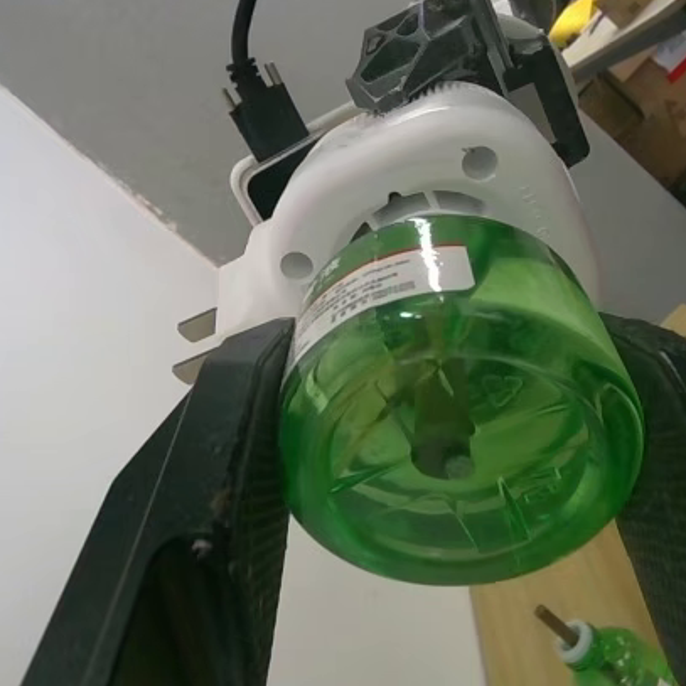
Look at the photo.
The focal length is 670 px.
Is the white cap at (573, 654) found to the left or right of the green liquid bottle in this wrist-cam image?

right

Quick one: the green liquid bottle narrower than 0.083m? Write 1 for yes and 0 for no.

1

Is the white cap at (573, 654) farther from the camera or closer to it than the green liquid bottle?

farther

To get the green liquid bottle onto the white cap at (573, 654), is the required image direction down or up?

down

